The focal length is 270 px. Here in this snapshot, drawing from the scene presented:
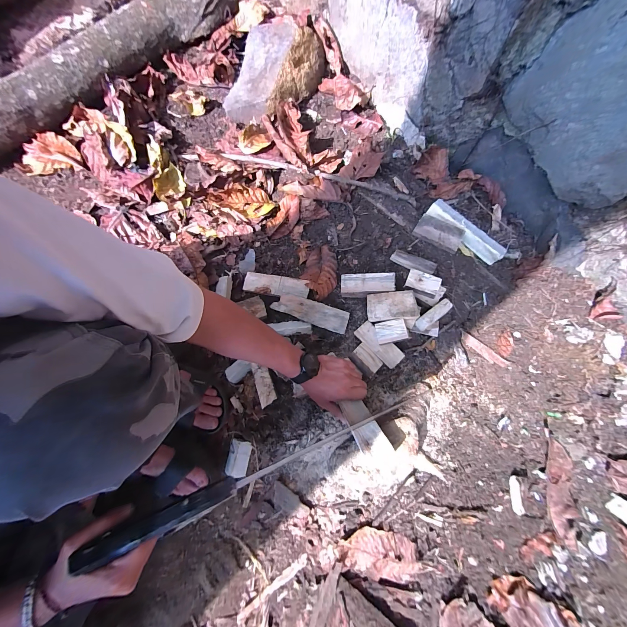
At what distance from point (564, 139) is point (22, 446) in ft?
2.533

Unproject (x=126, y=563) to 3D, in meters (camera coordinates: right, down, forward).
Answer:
(-0.209, 0.279, 0.298)

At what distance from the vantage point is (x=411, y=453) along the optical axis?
18.70 inches

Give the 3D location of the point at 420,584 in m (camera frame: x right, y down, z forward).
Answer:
(0.200, 0.507, 0.497)

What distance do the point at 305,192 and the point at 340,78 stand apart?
0.326 metres

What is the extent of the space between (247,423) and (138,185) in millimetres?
612

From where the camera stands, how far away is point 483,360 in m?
0.566

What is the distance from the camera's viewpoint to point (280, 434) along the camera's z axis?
1.819 feet

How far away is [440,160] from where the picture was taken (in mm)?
611

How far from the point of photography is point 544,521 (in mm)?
508

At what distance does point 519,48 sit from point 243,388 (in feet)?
2.618

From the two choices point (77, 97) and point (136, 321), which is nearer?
point (136, 321)

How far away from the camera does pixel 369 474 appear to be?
486mm

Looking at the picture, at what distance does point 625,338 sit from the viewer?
0.521 meters

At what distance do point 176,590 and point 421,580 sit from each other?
1.453 feet

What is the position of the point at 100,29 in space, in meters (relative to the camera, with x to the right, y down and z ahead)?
(-0.558, -0.742, 0.696)

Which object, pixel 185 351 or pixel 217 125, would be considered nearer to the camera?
pixel 185 351

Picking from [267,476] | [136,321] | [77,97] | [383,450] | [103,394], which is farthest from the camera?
[77,97]

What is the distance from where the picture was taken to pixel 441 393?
550 mm

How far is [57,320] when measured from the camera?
0.704 feet

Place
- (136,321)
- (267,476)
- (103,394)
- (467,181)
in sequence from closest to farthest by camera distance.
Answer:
(103,394), (136,321), (267,476), (467,181)

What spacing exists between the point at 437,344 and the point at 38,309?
24.23 inches

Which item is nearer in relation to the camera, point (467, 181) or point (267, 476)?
point (267, 476)
